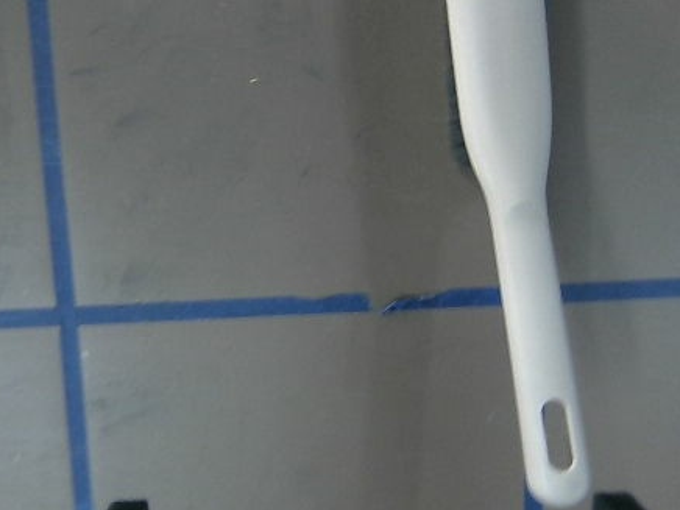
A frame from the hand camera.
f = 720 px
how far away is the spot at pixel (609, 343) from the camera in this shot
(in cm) 37.6 centimetres.
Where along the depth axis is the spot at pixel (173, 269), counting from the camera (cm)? 36.3 centimetres.
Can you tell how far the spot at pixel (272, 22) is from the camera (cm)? 34.4 centimetres.
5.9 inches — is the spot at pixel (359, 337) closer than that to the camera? No.
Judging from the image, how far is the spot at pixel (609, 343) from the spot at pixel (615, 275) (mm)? 36 millimetres.
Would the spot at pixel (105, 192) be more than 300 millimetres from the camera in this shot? Yes.
